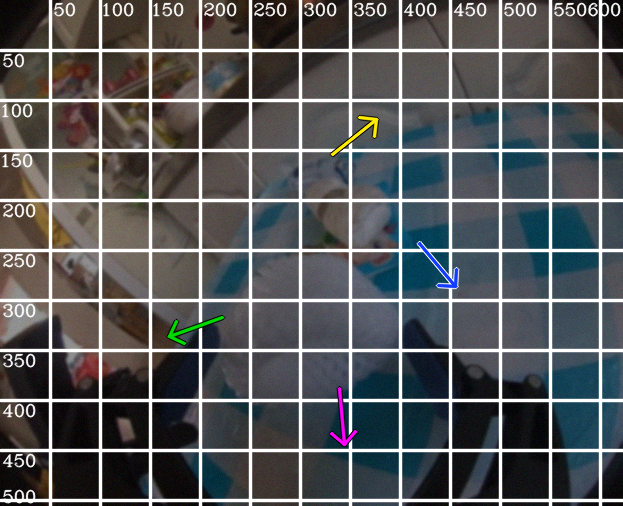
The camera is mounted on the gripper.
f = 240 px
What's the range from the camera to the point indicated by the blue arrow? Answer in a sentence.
In camera coordinates, the point indicated by the blue arrow has a depth of 0.128 m.
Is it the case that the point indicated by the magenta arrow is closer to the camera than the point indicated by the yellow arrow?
Yes
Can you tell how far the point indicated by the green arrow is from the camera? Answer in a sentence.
Looking through the camera, the point indicated by the green arrow is about 1.859 m away.
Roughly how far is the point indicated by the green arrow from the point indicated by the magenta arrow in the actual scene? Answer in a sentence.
distance from the point indicated by the green arrow to the point indicated by the magenta arrow is roughly 2.310 m
